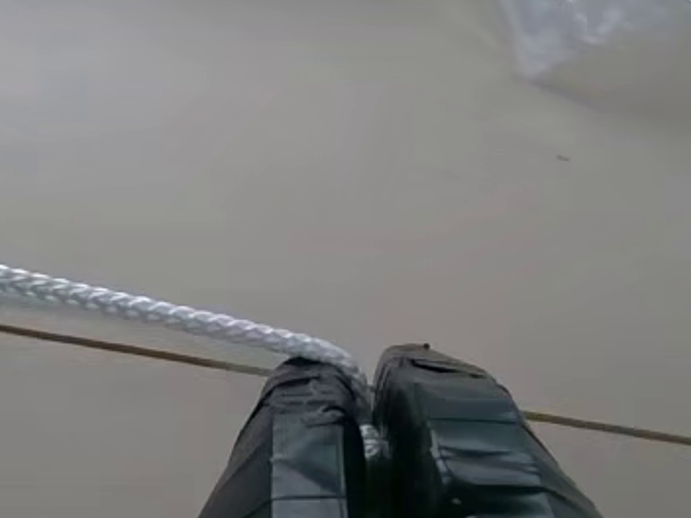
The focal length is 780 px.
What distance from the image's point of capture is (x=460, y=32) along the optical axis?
0.248 metres

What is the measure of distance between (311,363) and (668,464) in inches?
3.79

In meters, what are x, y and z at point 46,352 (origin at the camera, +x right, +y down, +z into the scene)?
(-0.061, 0.019, 0.153)

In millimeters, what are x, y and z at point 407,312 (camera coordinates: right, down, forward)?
(13, 12, 172)

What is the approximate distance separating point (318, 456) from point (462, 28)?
0.206 metres

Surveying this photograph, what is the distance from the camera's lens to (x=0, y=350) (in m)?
0.151

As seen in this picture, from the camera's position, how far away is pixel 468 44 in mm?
244

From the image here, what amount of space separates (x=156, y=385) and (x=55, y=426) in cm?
2.1

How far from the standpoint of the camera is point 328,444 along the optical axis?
0.232 feet

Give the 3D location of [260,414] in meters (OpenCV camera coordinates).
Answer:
(-0.009, 0.016, 0.078)

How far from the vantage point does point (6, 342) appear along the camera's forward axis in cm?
15.3

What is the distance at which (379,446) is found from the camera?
0.275ft

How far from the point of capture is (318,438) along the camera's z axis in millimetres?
71

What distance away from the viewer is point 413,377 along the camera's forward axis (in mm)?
79

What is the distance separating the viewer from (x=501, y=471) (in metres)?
0.066
